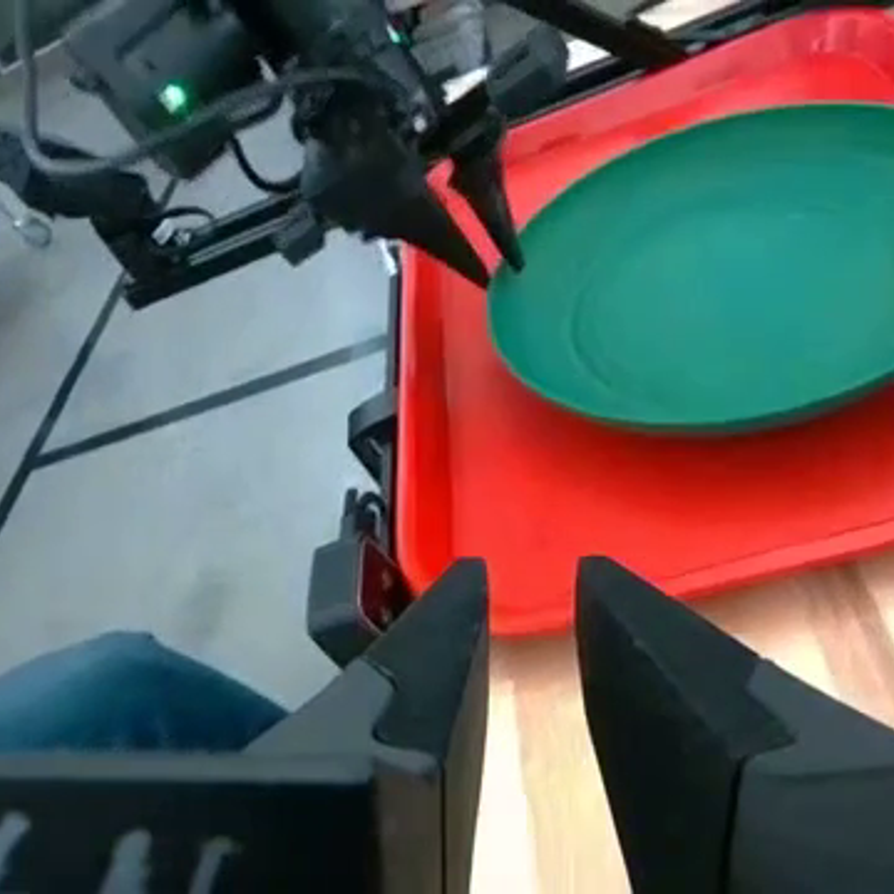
Question: Based on this photo, does the end effector appear left of the tray at [537, 487]?
[A] Yes [B] No
Answer: [A] Yes

Question: Does a forward move of 11 centimetres leave the gripper's fingertips short of the tray at [537, 487]?
[A] Yes [B] No
Answer: [A] Yes

